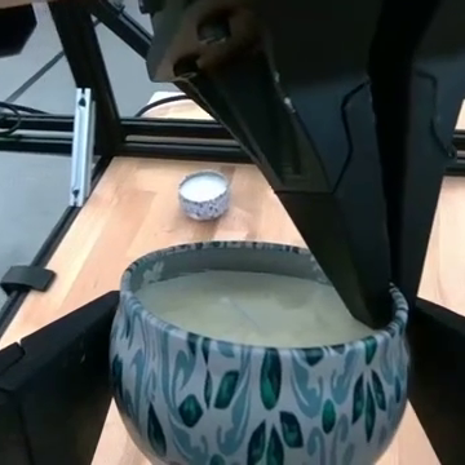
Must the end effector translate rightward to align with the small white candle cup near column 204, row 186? No
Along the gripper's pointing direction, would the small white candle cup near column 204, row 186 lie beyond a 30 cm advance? Yes
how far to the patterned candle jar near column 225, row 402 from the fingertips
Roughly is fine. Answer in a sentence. The distance separating the patterned candle jar near column 225, row 402 from the fingertips is 4 cm.
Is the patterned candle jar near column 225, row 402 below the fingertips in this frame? Yes.
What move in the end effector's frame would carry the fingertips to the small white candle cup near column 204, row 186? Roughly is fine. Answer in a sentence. The hand-frame displacement from the fingertips to the small white candle cup near column 204, row 186 is 2 cm left, 6 cm down and 39 cm forward.
